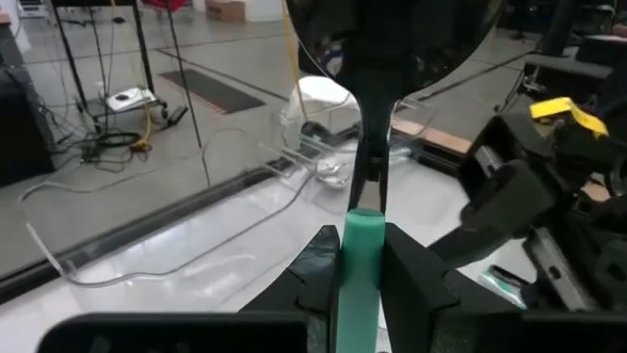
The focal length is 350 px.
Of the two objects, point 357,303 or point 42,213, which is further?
point 42,213

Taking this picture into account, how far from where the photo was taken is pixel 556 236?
0.556 feet

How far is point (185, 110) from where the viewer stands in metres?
2.86

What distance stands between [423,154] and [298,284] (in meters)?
0.61

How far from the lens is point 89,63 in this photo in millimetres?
3018

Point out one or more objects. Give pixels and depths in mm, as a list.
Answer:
- dark shiny bowl [389, 31]: 82 mm

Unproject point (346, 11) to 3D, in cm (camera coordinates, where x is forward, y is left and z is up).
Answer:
(8.0, -0.8, 3.8)

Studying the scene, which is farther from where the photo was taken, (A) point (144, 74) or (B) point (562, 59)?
(A) point (144, 74)

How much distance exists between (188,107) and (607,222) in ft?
10.06

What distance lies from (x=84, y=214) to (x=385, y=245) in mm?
2045

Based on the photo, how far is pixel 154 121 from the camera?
2.71 metres

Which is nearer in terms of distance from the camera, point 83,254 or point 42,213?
point 83,254

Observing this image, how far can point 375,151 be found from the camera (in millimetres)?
97

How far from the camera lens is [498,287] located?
38.0 centimetres

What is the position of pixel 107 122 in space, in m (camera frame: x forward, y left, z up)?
(2.525, 1.501, 0.395)

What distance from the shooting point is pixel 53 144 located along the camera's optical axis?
2.12 meters

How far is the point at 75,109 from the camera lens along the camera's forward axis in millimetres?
2603

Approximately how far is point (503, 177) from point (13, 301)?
0.45m
